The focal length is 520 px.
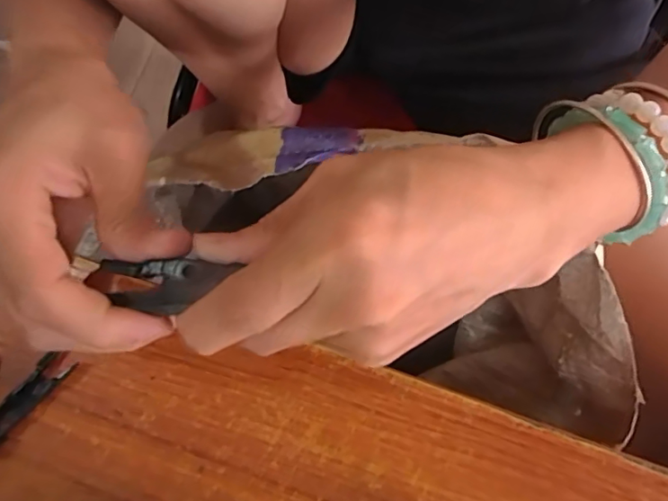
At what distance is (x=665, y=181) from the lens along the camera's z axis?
0.195 meters

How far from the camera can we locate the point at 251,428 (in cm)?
23.9

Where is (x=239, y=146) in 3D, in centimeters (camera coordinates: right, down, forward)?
(-6.1, -6.7, 32.9)

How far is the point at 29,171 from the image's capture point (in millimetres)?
157

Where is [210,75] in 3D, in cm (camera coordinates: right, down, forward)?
(-7.9, -11.2, 32.6)

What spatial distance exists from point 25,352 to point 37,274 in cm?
11.4

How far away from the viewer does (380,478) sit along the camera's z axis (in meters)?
0.237

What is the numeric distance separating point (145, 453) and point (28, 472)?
0.175 feet

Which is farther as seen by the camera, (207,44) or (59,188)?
(207,44)

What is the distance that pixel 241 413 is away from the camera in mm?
240

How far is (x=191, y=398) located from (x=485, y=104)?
1.007ft

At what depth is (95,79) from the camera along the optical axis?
18.7 centimetres

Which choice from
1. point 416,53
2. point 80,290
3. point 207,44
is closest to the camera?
point 80,290

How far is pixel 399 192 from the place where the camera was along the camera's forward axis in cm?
15.0

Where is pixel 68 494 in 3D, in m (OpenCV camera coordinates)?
(-0.118, 0.108, 0.232)

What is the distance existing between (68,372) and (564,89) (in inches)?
14.24

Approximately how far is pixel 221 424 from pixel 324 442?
0.155ft

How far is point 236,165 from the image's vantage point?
317mm

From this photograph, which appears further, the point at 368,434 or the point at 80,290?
the point at 368,434

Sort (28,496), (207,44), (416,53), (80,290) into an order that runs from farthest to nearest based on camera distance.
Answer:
(416,53) > (207,44) > (28,496) > (80,290)

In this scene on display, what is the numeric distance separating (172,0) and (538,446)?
26.0 cm

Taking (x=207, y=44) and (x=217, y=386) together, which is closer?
(x=217, y=386)

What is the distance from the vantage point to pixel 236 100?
371 millimetres
